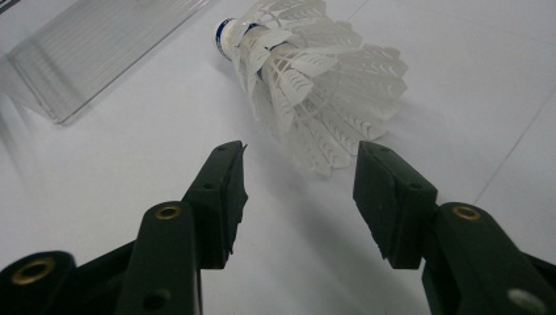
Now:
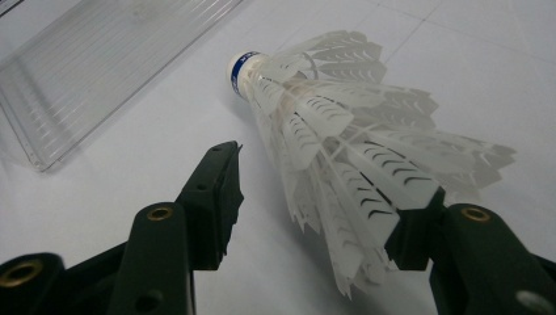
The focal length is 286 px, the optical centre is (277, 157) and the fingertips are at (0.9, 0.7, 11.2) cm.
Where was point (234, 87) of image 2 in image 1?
[218, 46]
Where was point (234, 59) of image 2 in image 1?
[217, 24]
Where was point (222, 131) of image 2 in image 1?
[210, 86]
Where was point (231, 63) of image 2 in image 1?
[215, 27]
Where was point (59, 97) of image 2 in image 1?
[72, 68]
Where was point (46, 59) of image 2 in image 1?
[59, 39]
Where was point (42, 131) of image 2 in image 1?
[57, 94]
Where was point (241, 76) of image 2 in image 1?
[224, 36]
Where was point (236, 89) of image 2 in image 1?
[220, 48]
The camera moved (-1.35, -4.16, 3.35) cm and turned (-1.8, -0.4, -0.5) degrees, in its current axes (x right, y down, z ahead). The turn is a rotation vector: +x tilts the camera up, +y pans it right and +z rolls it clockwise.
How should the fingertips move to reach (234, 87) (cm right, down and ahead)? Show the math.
In image 1: (218, 46)
Lens distortion: small
With the camera's turn undone = (218, 46) rotated by (1.8, 0.4, 0.5) degrees = (220, 35)
Shift in y = 35 - 87 = -52 px
Pixels from centre = 35 - 157 = -122 px
Depth = (focal length * move down - pixels from centre * move ahead) / shift = (286 * (-4.16) - (-122) * 3.35) / (-52) = (-1189.76 - (-408.7)) / (-52) = -781.06 / (-52) = 15.0 cm
Right of the camera = (x - centre x) * depth / focal length = (234 - 277) * 15.0 / 286 = -2.3 cm
Down from the camera = (y - centre y) * depth / focal length = (87 - 157) * 15.0 / 286 = -3.7 cm
From the fingertips = (right, down, depth) - fingertips = (-2.3, -3.7, 15.0) - (0.9, 0.7, 11.2) = (-3.2, -4.4, 3.8) cm
Between the fingers? no
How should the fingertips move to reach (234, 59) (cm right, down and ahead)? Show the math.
In image 1: (217, 24)
Lens distortion: small
With the camera's turn undone = (217, 24) rotated by (1.8, 0.4, 0.5) degrees = (219, 13)
Shift in y = 13 - 59 = -46 px
Pixels from centre = 13 - 157 = -144 px
Depth = (focal length * move down - pixels from centre * move ahead) / shift = (286 * (-4.16) - (-144) * 3.35) / (-46) = (-1189.76 - (-482.4)) / (-46) = -707.36 / (-46) = 15.4 cm
Right of the camera = (x - centre x) * depth / focal length = (234 - 277) * 15.4 / 286 = -2.3 cm
Down from the camera = (y - centre y) * depth / focal length = (59 - 157) * 15.4 / 286 = -5.3 cm
From the fingertips = (right, down, depth) - fingertips = (-2.3, -5.3, 15.4) - (0.9, 0.7, 11.2) = (-3.2, -6.0, 4.2) cm
Between the fingers? no
